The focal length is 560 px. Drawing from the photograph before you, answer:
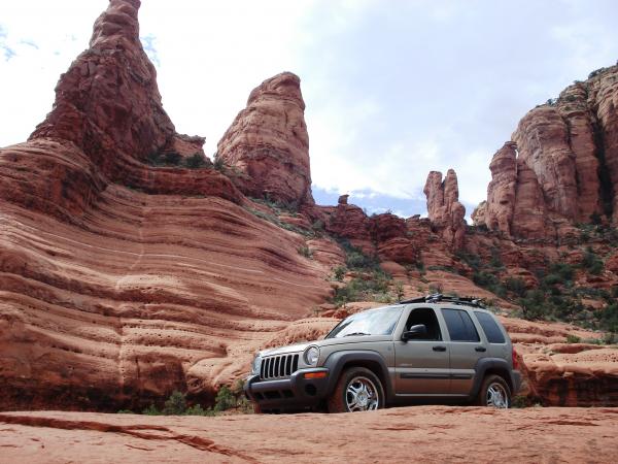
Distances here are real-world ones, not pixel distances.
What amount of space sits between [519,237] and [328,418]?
72.6 metres

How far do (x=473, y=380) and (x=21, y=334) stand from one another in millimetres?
12127

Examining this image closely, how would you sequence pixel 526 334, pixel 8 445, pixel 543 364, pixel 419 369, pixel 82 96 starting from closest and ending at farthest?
1. pixel 8 445
2. pixel 419 369
3. pixel 543 364
4. pixel 526 334
5. pixel 82 96

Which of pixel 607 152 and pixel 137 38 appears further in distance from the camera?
pixel 607 152

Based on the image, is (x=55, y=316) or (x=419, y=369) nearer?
(x=419, y=369)

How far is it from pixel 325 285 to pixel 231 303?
1099 cm

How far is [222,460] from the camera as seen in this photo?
4.06 m

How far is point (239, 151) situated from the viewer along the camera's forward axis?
6000cm

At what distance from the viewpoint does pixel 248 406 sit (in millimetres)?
13305

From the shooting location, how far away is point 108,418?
5301mm

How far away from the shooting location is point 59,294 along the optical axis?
18.2 meters

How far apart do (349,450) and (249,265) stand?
23.9 meters

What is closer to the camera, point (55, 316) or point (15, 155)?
point (55, 316)

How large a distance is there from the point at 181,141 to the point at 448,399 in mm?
39427

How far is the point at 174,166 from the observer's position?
38344 millimetres

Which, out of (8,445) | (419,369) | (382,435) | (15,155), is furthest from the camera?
(15,155)

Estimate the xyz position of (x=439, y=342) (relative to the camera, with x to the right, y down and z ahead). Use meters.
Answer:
(1.95, 1.66, 8.45)

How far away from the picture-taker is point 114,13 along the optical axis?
41.4m

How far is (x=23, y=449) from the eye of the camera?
158 inches

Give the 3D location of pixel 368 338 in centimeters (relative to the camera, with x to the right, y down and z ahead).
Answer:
(84, 151, 797)

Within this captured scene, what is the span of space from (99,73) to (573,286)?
161ft

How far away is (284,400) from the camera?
7570 mm

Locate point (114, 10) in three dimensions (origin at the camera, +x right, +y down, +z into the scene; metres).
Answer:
(-14.40, -16.39, 41.88)
